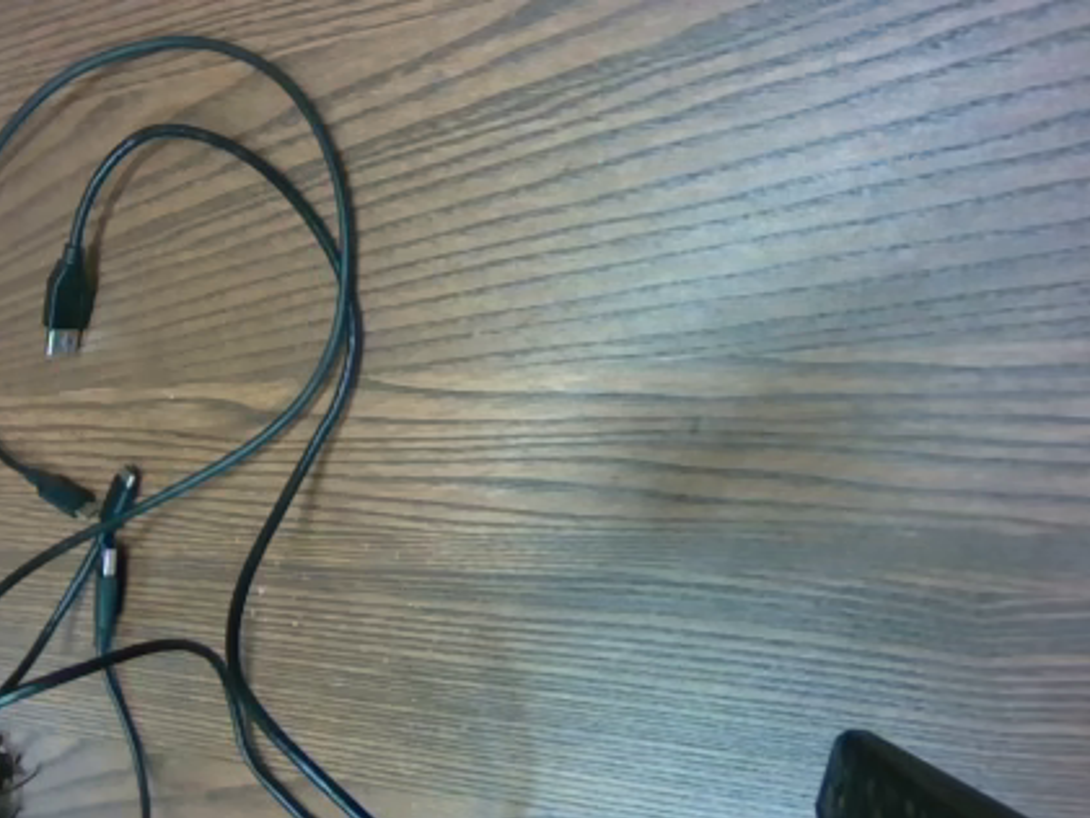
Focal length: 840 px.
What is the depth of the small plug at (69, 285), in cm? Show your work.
Real span ≈ 4.7 cm
Endpoints: (69, 244), (69, 353)
Span in the image = 353 − 244 = 109 px
Depth = focal length × real span / span in the image = 840 × 4.7 / 109 = 36.2 cm
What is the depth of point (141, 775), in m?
0.385
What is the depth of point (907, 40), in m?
0.233
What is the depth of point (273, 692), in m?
0.349
